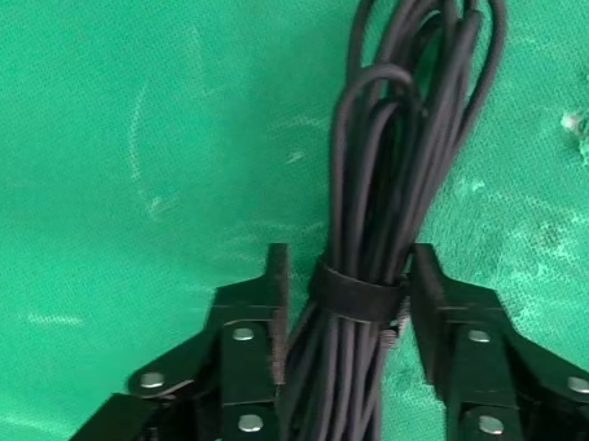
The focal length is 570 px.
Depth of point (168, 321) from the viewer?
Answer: approximately 0.188 m
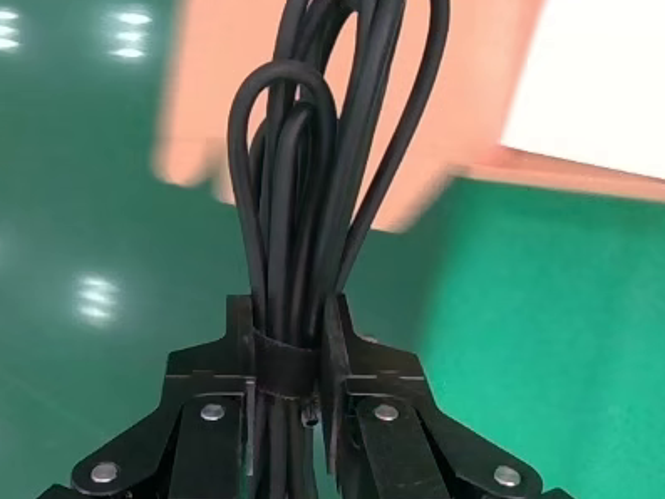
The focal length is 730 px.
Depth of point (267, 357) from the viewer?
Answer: approximately 0.151 m
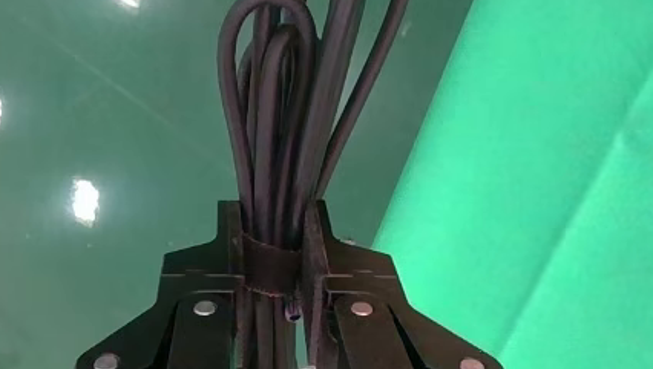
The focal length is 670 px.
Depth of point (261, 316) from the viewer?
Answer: approximately 0.154 m
